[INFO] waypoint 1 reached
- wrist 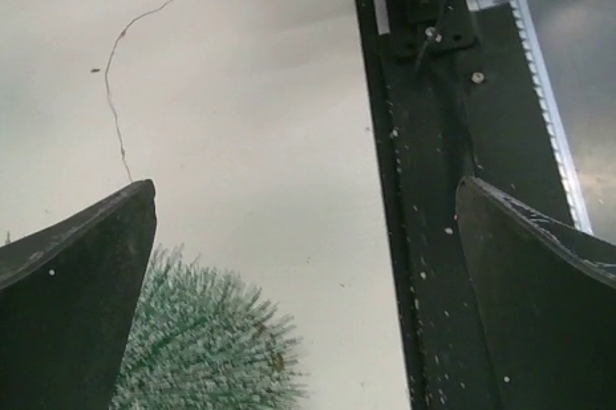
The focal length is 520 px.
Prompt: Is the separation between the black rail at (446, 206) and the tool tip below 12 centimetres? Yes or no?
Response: No.

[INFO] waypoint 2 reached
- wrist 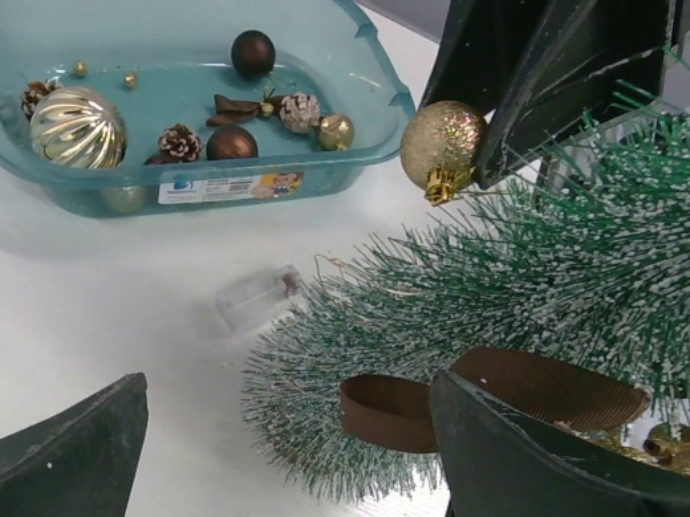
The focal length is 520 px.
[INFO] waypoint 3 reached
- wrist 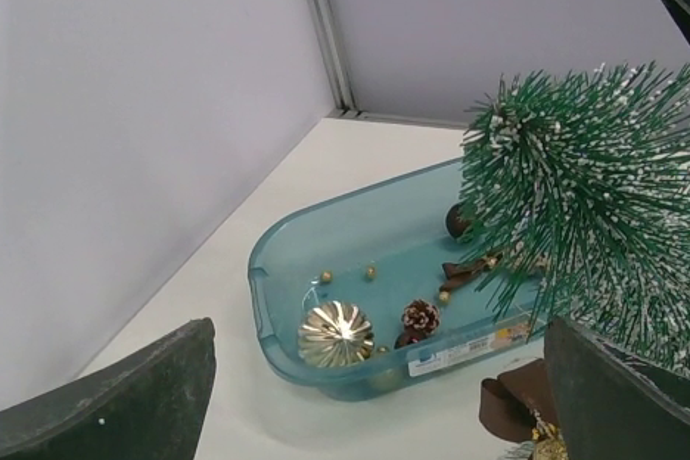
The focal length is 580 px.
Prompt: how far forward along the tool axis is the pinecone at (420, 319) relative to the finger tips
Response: 24.8 centimetres.

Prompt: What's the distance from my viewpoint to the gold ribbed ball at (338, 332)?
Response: 55.6 centimetres.

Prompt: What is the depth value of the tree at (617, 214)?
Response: 14.1 centimetres.

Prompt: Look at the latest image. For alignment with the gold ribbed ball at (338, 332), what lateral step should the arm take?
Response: Left: 4.3 centimetres.

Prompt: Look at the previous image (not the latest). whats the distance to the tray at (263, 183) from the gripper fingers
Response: 33.0 centimetres.

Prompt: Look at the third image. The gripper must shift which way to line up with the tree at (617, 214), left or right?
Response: Right.

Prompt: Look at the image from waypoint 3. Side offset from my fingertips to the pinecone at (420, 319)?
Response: Right: 3.9 centimetres.

